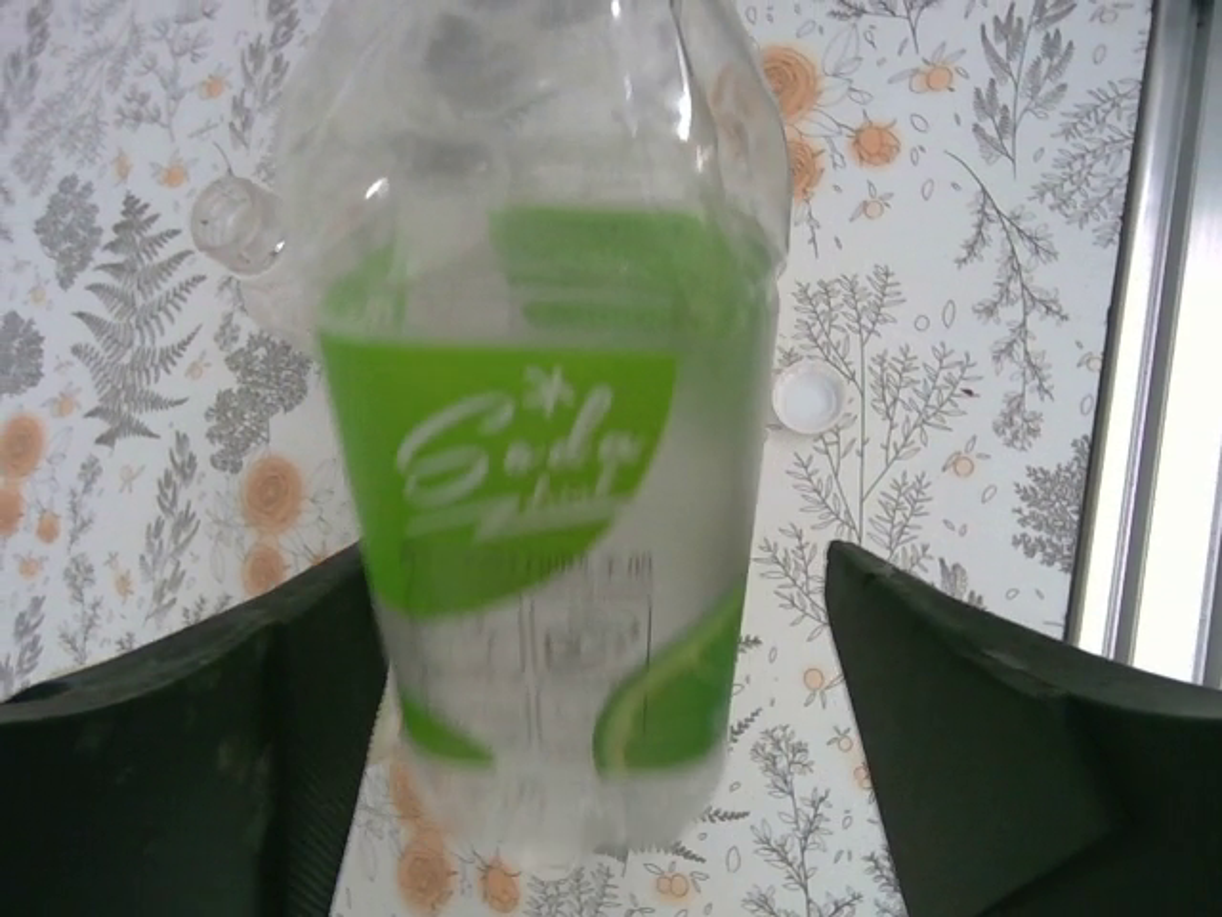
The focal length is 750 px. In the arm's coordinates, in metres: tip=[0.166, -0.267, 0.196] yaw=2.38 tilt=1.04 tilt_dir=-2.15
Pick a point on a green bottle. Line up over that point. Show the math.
Green bottle: at (545, 497)
Spot straight below the gripper: (610, 554)
Gap right in the image ≈ 0.007 m (measured parallel to the ground, though from here the point appears left of the landing spot)
Gap up in the image ≈ 0.007 m
Image right, in the arm's axes = (cos(yaw), sin(yaw)) = (cos(2.38), sin(2.38)) = (-0.724, 0.690)
Image up, in the arm's axes = (-sin(yaw), cos(yaw)) = (-0.690, -0.724)
Move = gap right · image right + gap up · image up = 0.007 · (-0.724, 0.690) + 0.007 · (-0.690, -0.724) = (-0.010, 0.000) m
Target = tip + move = (0.166, -0.267) + (-0.010, 0.000) = (0.156, -0.267) m
Distance to move = √((-0.010)² + 0.000²) = 0.010 m
Lined up before the move (within 0.02 m)? 0.010 < 0.02, so yes
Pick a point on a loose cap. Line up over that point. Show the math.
Loose cap: at (812, 396)
Spot straight below the gripper: (610, 554)
Gap right in the image ≈ 0.032 m
Gap up in the image ≈ 0.071 m
Image right, in the arm's axes = (cos(yaw), sin(yaw)) = (cos(2.38), sin(2.38)) = (-0.724, 0.690)
Image up, in the arm's axes = (-sin(yaw), cos(yaw)) = (-0.690, -0.724)
Move = gap right · image right + gap up · image up = 0.032 · (-0.724, 0.690) + 0.071 · (-0.690, -0.724) = (-0.072, -0.029) m
Target = tip + move = (0.166, -0.267) + (-0.072, -0.029) = (0.094, -0.296) m
Distance to move = √((-0.072)² + (-0.029)²) = 0.078 m
Lined up before the move (within 0.02 m)? 0.078 ≥ 0.02, so no
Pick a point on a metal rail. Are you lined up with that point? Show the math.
Metal rail: at (1146, 325)
Spot straight below the gripper: (610, 554)
Gap right in the image ≈ 0.161 m
Gap up in the image ≈ 0.091 m
Image right, in the arm's axes = (cos(yaw), sin(yaw)) = (cos(2.38), sin(2.38)) = (-0.724, 0.690)
Image up, in the arm's axes = (-sin(yaw), cos(yaw)) = (-0.690, -0.724)
Move = gap right · image right + gap up · image up = 0.161 · (-0.724, 0.690) + 0.091 · (-0.690, -0.724) = (-0.179, 0.045) m
Target = tip + move = (0.166, -0.267) + (-0.179, 0.045) = (-0.013, -0.222) m
Distance to move = √((-0.179)² + 0.045²) = 0.185 m
Lined up (within 0.02 m)? 0.185 ≥ 0.02, so no
